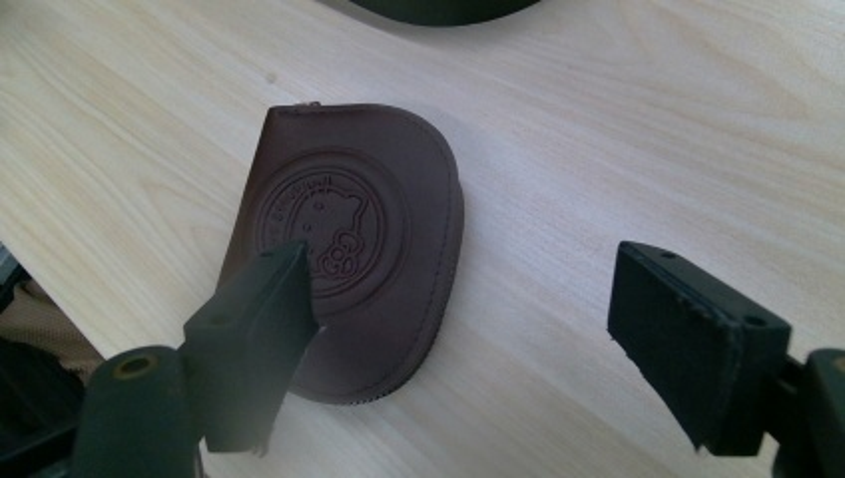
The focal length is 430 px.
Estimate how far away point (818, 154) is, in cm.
15.1
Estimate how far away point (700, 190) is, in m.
0.157
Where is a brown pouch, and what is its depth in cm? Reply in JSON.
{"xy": [353, 188], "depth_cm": 15.8}
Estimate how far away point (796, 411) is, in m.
0.062
